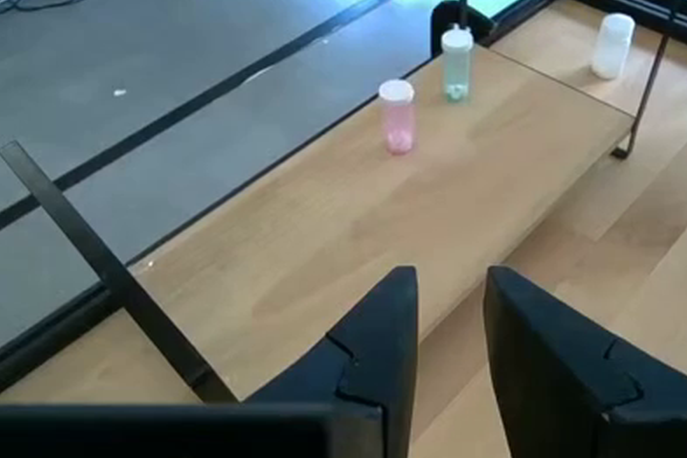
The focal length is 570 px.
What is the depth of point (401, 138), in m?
0.476
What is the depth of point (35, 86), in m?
2.185
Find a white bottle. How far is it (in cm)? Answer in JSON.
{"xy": [614, 37], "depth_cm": 58.5}
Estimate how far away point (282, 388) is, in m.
0.063
